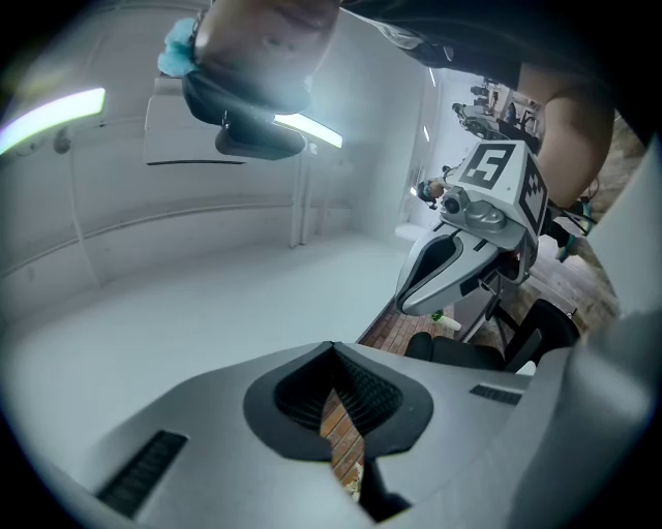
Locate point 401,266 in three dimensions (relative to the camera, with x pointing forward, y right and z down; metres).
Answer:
(2.087, 1.011, 0.013)

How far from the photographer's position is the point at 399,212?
2.926 meters

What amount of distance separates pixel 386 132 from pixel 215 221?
3522mm

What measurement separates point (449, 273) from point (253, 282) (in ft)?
4.365

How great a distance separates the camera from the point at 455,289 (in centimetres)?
11.2

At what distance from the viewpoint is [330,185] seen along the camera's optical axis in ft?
8.421

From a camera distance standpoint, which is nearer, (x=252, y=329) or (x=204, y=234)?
(x=252, y=329)

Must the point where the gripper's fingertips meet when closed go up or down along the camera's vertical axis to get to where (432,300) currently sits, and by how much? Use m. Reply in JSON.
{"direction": "up", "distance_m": 0.022}

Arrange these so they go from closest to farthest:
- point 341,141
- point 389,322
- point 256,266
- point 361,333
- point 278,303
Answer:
point 361,333 → point 278,303 → point 389,322 → point 256,266 → point 341,141

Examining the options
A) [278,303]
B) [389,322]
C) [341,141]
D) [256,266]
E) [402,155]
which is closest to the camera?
[278,303]

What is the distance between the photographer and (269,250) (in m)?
1.798

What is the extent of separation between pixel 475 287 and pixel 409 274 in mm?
64

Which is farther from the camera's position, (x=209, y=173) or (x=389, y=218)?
(x=389, y=218)

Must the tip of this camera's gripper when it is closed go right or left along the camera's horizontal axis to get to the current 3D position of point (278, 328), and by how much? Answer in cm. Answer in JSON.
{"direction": "left", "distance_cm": 31.9}

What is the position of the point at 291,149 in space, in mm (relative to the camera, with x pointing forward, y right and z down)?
(169, -50, -148)

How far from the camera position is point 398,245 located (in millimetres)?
2979

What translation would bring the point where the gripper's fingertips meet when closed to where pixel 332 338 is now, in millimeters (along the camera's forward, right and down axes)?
(774, 6, 387)

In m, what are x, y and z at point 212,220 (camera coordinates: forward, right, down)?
(1.404, -1.256, -0.478)

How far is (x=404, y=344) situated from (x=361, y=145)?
349.7 cm

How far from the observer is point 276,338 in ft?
2.670

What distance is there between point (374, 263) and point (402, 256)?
31.63 inches

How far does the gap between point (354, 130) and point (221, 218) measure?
277.3cm

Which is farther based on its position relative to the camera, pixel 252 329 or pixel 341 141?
pixel 341 141

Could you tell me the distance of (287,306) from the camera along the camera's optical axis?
1059 mm

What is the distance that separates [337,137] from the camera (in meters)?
1.850

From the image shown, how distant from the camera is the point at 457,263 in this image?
0.377 ft

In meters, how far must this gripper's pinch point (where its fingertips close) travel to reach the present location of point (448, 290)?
0.098
